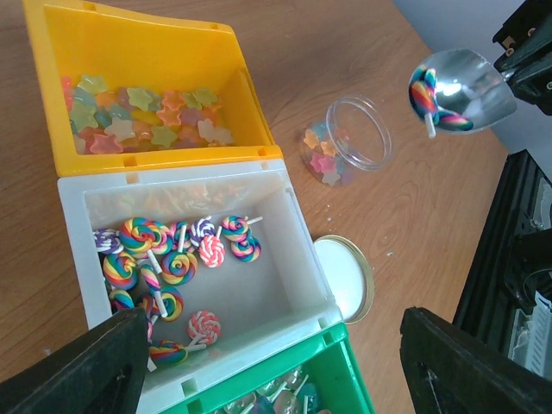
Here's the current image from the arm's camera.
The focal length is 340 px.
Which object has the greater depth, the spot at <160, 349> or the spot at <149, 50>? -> The spot at <149, 50>.
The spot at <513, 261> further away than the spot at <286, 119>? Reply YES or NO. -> YES.
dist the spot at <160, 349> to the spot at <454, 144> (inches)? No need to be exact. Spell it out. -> Twenty-two inches.
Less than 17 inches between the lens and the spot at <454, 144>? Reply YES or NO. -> NO.
